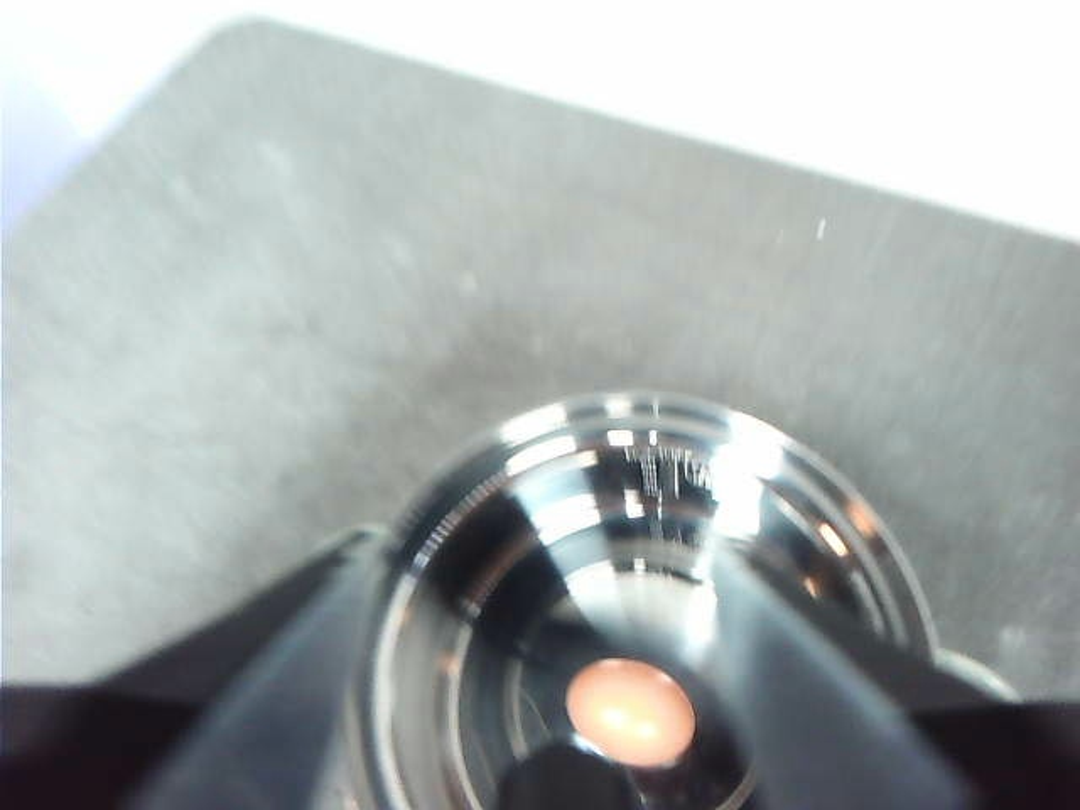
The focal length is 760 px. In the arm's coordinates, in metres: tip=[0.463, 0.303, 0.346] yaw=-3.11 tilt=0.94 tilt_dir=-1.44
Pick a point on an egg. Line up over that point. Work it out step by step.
Egg: pixel (628, 711)
Where the gripper would land: (628, 767)
Error right in the image ~ 0.002 m
Error up in the image ~ 0.026 m
Image right, in the arm's axes = (cos(yaw), sin(yaw)) = (cos(-3.11), sin(-3.11)) = (-1.000, -0.032)
Image up, in the arm's axes = (-sin(yaw), cos(yaw)) = (0.032, -1.000)
Move = error right * image right + error up * image up = 0.002 * (-1.000, -0.032) + 0.026 * (0.032, -1.000) = (-0.001, -0.026) m
New position = tip + move = (0.463, 0.303) + (-0.001, -0.026) = (0.462, 0.277) m
Distance to move = sqrt((-0.001)**2 + (-0.026)**2) = 0.026 m
Lined up already (within 0.02 m)? 0.026 >= 0.02, so no
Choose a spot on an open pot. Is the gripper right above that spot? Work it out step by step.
Open pot: pixel (658, 576)
Where the gripper would land: (628, 767)
Error right in the image ~ 0.022 m
Error up in the image ~ 0.096 m
Image right, in the arm's axes = (cos(yaw), sin(yaw)) = (cos(-3.11), sin(-3.11)) = (-1.000, -0.032)
Image up, in the arm's axes = (-sin(yaw), cos(yaw)) = (0.032, -1.000)
Move = error right * image right + error up * image up = 0.022 * (-1.000, -0.032) + 0.096 * (0.032, -1.000) = (-0.019, -0.097) m
New position = tip + move = (0.463, 0.303) + (-0.019, -0.097) = (0.444, 0.206) m
Distance to move = sqrt((-0.019)**2 + (-0.097)**2) = 0.099 m
Lined up (within 0.02 m)? 0.099 >= 0.02, so no
